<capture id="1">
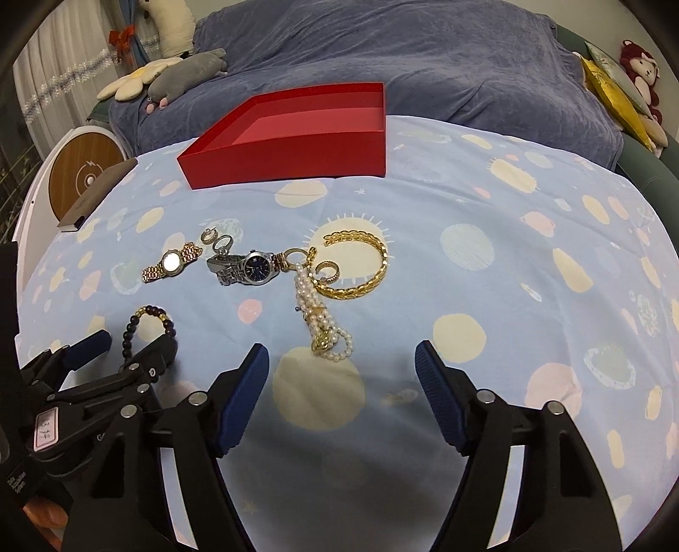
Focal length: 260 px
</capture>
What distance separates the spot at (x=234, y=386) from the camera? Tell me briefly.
The spot at (x=234, y=386) sits 82 mm from the camera.
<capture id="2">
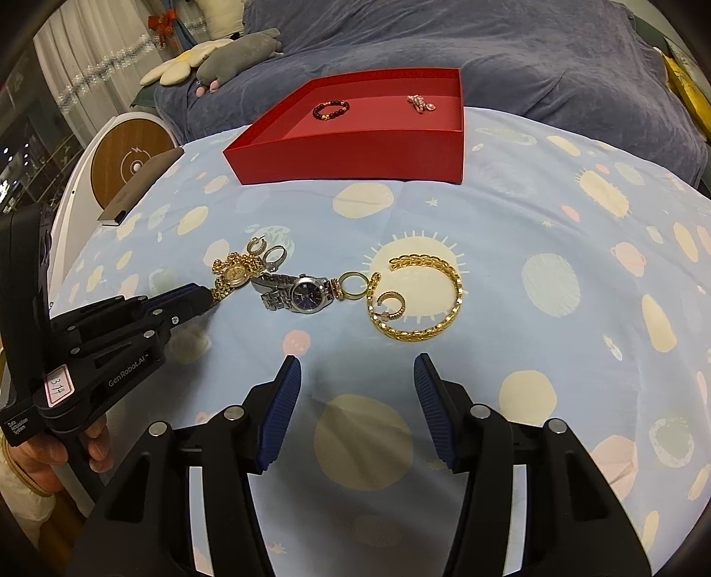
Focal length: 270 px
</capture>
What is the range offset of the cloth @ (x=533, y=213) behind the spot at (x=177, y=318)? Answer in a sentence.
The camera's distance to the cloth @ (x=533, y=213) is greater than its distance to the spot at (x=177, y=318) by 29 mm.
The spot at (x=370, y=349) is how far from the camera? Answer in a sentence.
The estimated depth of the spot at (x=370, y=349) from the camera is 150 mm.
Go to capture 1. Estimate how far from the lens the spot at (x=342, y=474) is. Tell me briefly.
The depth at the spot at (x=342, y=474) is 104 mm.
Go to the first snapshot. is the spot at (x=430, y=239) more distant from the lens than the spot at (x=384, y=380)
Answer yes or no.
yes
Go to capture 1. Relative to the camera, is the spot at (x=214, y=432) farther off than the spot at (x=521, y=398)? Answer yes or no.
no
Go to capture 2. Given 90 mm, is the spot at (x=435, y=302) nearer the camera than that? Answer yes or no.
no
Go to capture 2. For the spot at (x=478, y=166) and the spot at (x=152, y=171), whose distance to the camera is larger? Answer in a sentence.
Seen from the camera, of the spot at (x=478, y=166) and the spot at (x=152, y=171) the further one is the spot at (x=152, y=171).
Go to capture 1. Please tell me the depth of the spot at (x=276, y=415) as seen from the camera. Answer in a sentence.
Measured from the camera, the spot at (x=276, y=415) is 126 mm away.
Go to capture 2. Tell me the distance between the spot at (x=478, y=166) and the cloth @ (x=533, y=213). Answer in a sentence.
The vector from the spot at (x=478, y=166) to the cloth @ (x=533, y=213) has a length of 71 mm.
